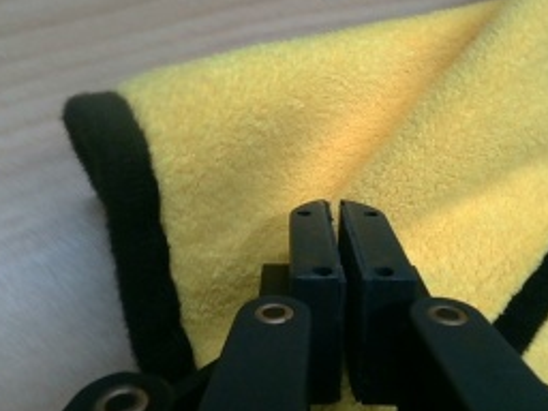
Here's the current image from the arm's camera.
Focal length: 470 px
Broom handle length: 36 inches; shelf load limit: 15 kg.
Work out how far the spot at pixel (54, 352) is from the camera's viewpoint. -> Roughly 96 mm
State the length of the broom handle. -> The broom handle is 36 inches long.
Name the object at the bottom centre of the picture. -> It is a black robotic gripper with two jaws held close together.
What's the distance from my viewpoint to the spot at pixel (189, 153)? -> Roughly 101 mm
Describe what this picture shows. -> A black gripper with its jaws together is over a yellow cloth with black trim, which lies on a pale surface.
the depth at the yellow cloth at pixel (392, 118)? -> Roughly 137 mm
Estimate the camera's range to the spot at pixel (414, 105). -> Roughly 137 mm
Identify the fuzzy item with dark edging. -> It is a yellow cloth that looks like a microfibre towel.
